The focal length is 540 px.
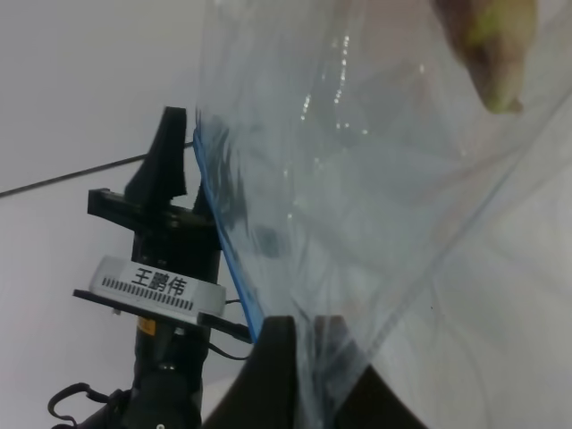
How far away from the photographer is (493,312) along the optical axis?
28.5cm
